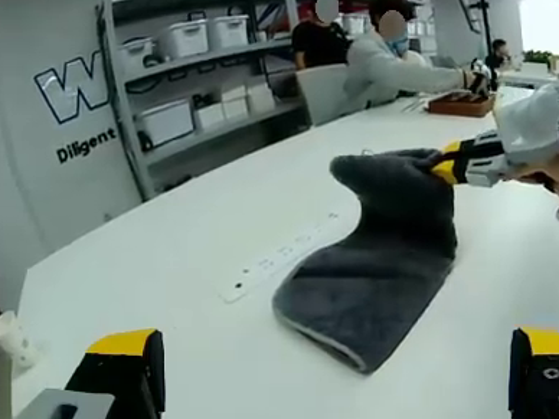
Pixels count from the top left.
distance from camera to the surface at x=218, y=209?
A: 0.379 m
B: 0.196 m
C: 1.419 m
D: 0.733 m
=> D
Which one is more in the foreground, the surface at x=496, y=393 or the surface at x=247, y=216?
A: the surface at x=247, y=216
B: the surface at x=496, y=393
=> B
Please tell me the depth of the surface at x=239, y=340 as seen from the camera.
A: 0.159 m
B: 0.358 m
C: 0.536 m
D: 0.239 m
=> B
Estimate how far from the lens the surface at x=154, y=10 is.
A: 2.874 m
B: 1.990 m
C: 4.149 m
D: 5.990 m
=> B
